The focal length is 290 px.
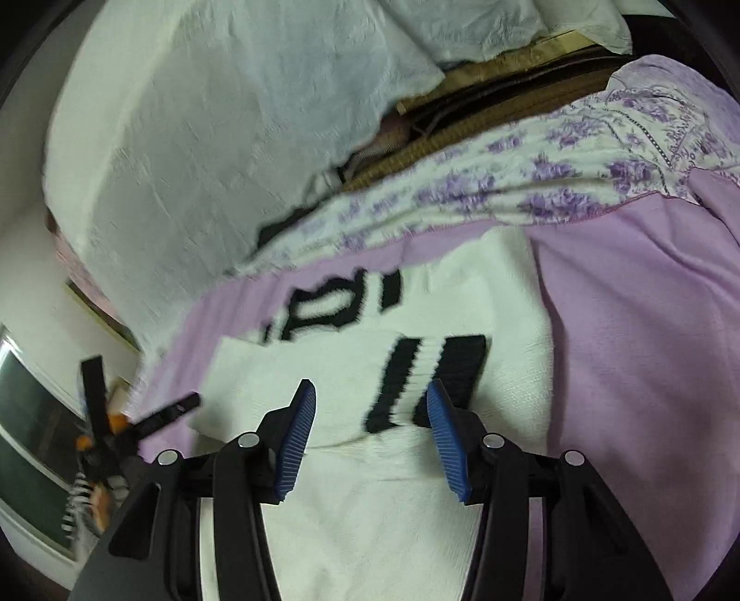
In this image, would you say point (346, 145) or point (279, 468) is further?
point (346, 145)

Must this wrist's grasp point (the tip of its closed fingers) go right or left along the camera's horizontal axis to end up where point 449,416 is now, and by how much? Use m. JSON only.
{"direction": "right", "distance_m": 0.025}

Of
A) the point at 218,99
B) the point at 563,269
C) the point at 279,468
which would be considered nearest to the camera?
the point at 279,468

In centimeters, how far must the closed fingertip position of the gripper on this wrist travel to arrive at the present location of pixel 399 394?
4.4

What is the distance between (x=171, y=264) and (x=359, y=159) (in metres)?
0.71

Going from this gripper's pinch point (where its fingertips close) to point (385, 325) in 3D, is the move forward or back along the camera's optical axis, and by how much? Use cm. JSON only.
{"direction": "forward", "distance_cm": 9.4}

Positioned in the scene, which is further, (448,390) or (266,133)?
(266,133)

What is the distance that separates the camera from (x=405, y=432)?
0.15 m

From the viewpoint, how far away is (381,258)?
0.29 metres

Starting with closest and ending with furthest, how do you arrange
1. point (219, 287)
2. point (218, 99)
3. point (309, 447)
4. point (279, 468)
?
point (279, 468) < point (309, 447) < point (218, 99) < point (219, 287)

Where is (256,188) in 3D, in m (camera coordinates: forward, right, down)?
(0.592, -0.275, -0.298)

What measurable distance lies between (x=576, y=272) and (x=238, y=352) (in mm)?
390

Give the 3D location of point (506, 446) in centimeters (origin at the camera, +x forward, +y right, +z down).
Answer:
(7.0, 3.9, 3.9)

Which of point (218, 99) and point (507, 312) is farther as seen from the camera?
point (218, 99)

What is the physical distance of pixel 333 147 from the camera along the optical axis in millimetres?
483

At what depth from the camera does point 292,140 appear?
486mm

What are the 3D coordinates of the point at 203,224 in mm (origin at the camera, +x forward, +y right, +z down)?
(673, -477, -252)

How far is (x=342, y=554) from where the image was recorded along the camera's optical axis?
0.12m

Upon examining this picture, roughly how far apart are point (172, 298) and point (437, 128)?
101.9 centimetres

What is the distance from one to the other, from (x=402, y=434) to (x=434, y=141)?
0.48 m

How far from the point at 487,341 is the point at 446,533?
0.353 ft

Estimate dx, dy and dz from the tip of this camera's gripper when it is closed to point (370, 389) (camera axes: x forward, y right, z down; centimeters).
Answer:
(5.7, -0.2, 1.5)

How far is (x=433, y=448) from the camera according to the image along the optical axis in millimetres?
138

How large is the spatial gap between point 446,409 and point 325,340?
0.18 meters

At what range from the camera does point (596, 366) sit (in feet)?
0.37

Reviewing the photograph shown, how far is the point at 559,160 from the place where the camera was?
0.19 m

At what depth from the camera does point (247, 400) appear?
0.28 metres
